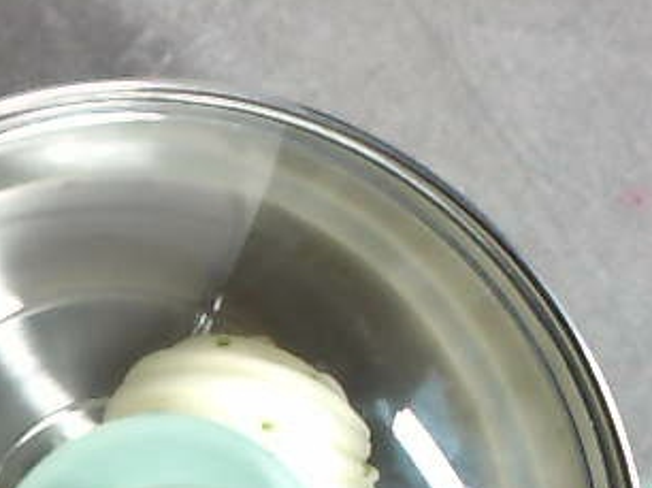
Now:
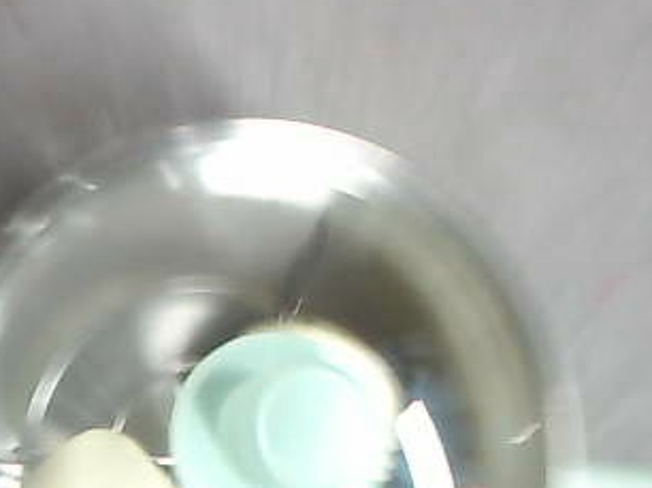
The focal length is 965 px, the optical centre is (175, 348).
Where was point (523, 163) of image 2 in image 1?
[514, 47]
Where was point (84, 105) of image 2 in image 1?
out of view
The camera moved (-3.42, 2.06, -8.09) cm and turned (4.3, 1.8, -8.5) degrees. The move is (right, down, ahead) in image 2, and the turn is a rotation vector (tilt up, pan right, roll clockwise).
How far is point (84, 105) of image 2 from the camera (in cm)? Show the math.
Same point in image 1: out of view, so can't triangulate
Estimated depth ~ 38.6 cm
